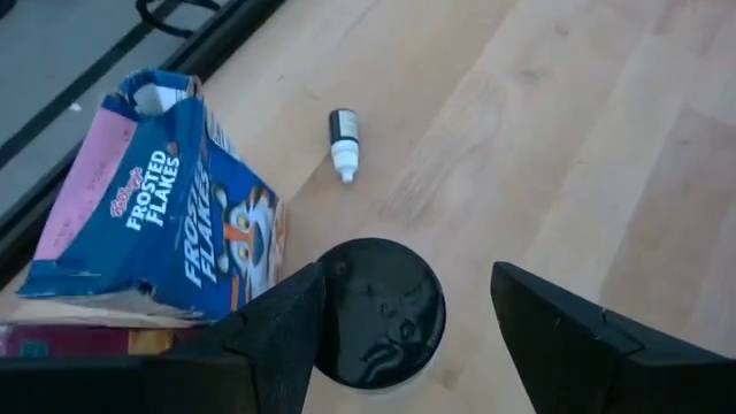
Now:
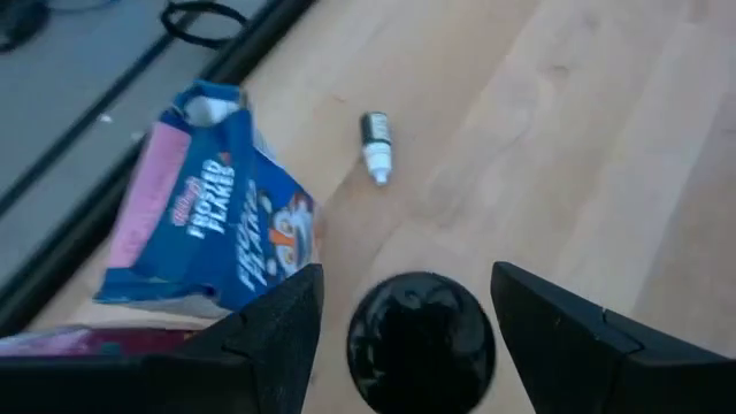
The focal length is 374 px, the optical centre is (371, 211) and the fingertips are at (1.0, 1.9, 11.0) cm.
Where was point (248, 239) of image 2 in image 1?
[198, 234]
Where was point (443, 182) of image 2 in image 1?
[410, 182]
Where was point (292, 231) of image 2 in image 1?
[249, 227]
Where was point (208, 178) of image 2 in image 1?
[152, 168]
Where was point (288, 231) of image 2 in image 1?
[244, 227]
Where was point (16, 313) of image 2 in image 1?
out of view
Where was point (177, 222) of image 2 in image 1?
[114, 213]
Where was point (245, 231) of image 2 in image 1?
[194, 226]
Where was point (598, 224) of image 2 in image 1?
[561, 228]
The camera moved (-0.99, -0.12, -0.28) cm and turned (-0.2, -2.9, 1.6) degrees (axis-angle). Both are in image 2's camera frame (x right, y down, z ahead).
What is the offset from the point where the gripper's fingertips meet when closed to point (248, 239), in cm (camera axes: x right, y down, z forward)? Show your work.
In image 1: (198, 234)
Lens distortion: small
Without the rotation = (198, 234) rotated by (0.2, 2.9, -1.6) degrees = (221, 237)
Parallax in x = 221 - 248 = -27 px
Pixels from centre = 221 - 371 = -150 px
Depth = (focal length * move right - pixels from centre * move ahead) / parallax = (374 * (-0.99) - (-150) * (-0.28)) / (-27) = (-370.26 - 42) / (-27) = -412.26 / (-27) = 15.3 cm
Right of the camera = (x - centre x) * depth / focal length = (248 - 371) * 15.3 / 374 = -5.0 cm
Down from the camera = (y - centre y) * depth / focal length = (239 - 211) * 15.3 / 374 = 1.1 cm
From the fingertips = (right, down, depth) - fingertips = (-5.0, 1.1, 15.3) - (1.0, 1.9, 11.0) = (-6.0, -0.8, 4.3) cm
If I closed now, would that point be between the fingertips? no
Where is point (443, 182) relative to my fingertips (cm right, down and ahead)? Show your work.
In image 1: (410, 182)
Lens distortion: small
Without the rotation = (410, 182) rotated by (0.2, 2.9, -1.6) degrees = (428, 179)
Parallax in x = 428 - 443 = -15 px
Pixels from centre = 428 - 371 = 57 px
Depth = (focal length * move right - pixels from centre * move ahead) / parallax = (374 * (-0.99) - 57 * (-0.28)) / (-15) = (-370.26 - (-15.96)) / (-15) = -354.3 / (-15) = 23.6 cm
Right of the camera = (x - centre x) * depth / focal length = (443 - 371) * 23.6 / 374 = 4.5 cm
Down from the camera = (y - centre y) * depth / focal length = (182 - 211) * 23.6 / 374 = -1.8 cm
From the fingertips = (right, down, depth) - fingertips = (4.5, -1.8, 23.6) - (1.0, 1.9, 11.0) = (3.5, -3.7, 12.6) cm
If I closed now, would that point be between the fingertips? no
